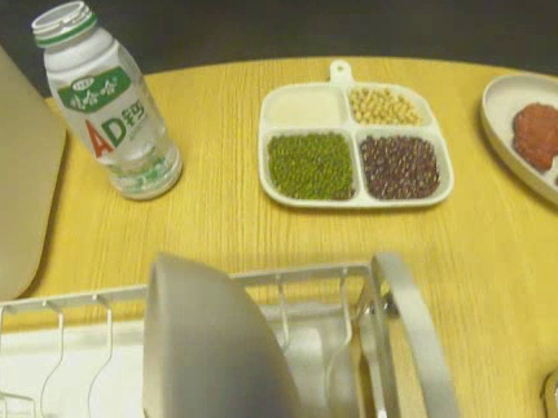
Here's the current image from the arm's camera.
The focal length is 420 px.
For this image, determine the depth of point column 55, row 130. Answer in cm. 36.5 centimeters.
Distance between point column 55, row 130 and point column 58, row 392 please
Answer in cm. 27.2 centimeters.
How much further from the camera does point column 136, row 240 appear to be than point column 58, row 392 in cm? 7.7 centimeters.
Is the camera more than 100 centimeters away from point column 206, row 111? No.
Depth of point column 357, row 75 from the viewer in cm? 43.1 centimeters.
